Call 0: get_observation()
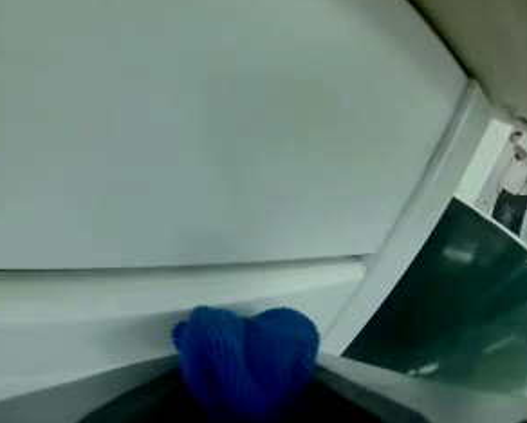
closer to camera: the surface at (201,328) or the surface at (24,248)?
The surface at (24,248) is closer to the camera.
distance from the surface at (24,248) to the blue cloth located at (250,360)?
Around 0.068 metres.
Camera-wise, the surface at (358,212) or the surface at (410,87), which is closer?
Should be the surface at (410,87).
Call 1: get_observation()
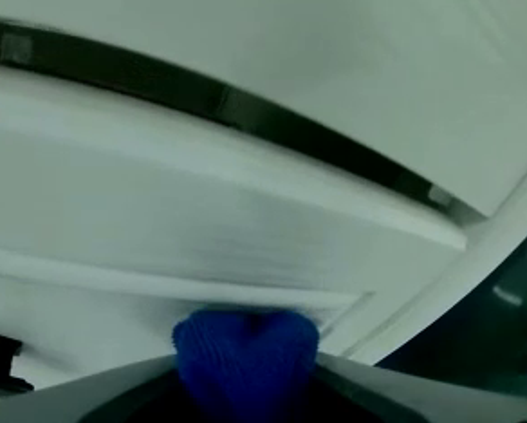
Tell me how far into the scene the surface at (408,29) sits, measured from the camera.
Roughly 0.039 metres.
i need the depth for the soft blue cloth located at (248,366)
Depth: 0.074 metres.
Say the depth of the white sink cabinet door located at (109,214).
Maybe 0.047 metres.
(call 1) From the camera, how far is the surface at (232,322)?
Roughly 0.082 metres from the viewpoint.
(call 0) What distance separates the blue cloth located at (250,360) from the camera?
0.076 metres or so.
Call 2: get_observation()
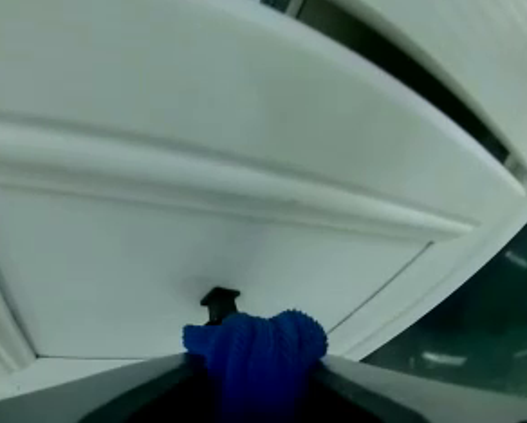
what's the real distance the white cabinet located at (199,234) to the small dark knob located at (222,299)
approx 0.049 metres
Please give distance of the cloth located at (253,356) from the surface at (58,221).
It comes to 0.068 metres.
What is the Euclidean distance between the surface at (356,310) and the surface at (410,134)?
It comes to 0.130 metres.
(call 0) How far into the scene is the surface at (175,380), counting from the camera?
0.072 metres or so.
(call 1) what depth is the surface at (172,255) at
Depth: 0.061 metres.
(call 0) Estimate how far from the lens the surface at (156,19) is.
Estimated at 0.040 metres.
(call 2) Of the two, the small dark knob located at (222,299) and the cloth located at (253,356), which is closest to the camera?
The cloth is closer.
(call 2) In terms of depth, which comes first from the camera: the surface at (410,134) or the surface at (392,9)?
Looks like the surface at (392,9).
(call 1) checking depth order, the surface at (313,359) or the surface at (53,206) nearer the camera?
It looks like the surface at (53,206) is nearer.
